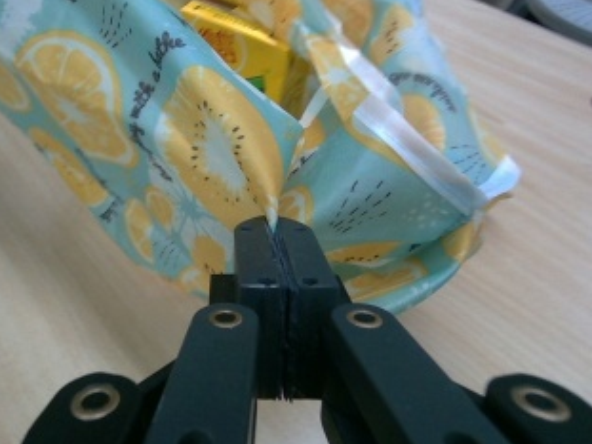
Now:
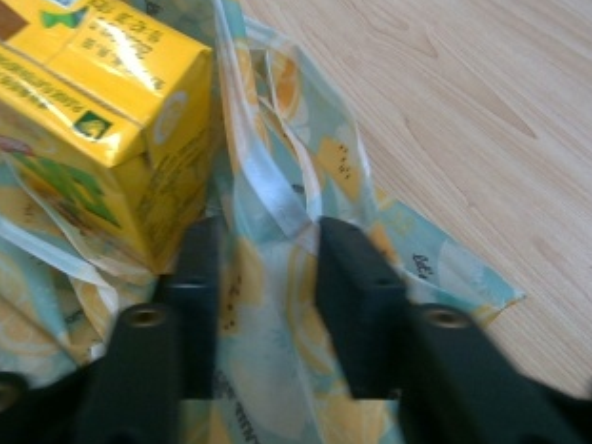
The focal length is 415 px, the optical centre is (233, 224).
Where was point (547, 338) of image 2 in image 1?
[535, 230]
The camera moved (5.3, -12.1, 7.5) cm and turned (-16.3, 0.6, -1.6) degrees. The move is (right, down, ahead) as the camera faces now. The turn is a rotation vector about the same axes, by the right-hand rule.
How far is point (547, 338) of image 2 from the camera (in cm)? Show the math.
In image 1: (535, 230)
Lens distortion: small
Corrected for the turn = (535, 230) rotated by (16.3, -0.6, 1.6) degrees = (540, 118)
Disparity in y = 118 − 338 = -220 px
Pixels from centre = 118 − 224 = -106 px
Depth = (focal length × move down − pixels from centre × move ahead) ÷ disparity = (415 × (-12.1) − (-106) × 7.5) ÷ (-220) = (-5021.5 − (-795)) ÷ (-220) = -4226.5 ÷ (-220) = 19.2 cm
